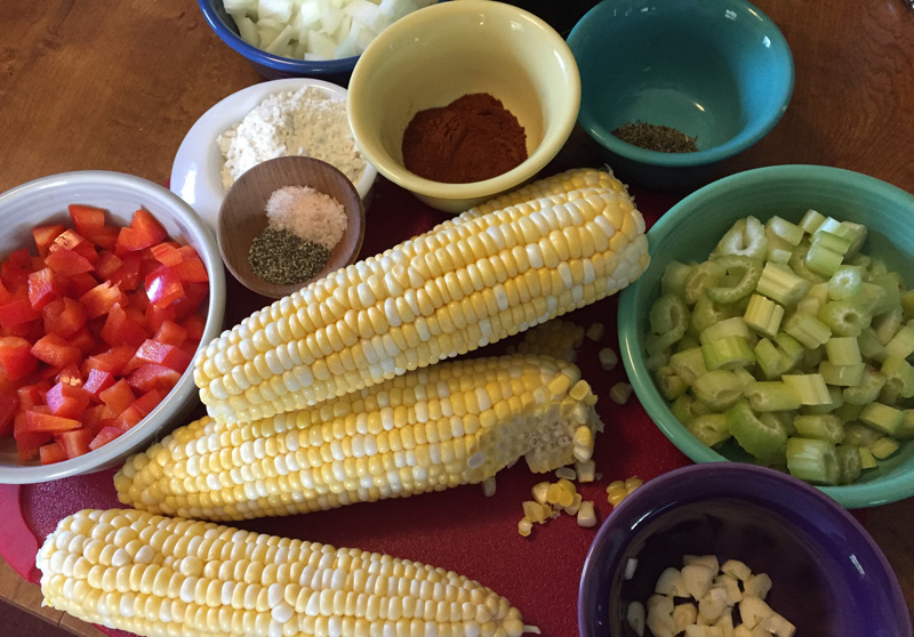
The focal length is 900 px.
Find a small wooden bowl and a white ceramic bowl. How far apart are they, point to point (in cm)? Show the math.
Small wooden bowl: at (255, 218), depth ≈ 39.3 cm
White ceramic bowl: at (209, 158), depth ≈ 41.2 cm
Offset in the image plane ≈ 3.9 cm
Depth offset = 41.2 − 39.3 = 1.9 cm
Total distance = √(offset in the image plane² + depth offset²) = √(3.9² + 1.9²) = 4.3 cm
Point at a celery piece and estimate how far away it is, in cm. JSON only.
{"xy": [754, 430], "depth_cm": 33.9}
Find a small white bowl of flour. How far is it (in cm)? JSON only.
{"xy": [266, 139], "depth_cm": 40.4}
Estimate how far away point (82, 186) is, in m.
0.403
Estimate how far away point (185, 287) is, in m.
0.395
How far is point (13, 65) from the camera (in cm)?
47.3
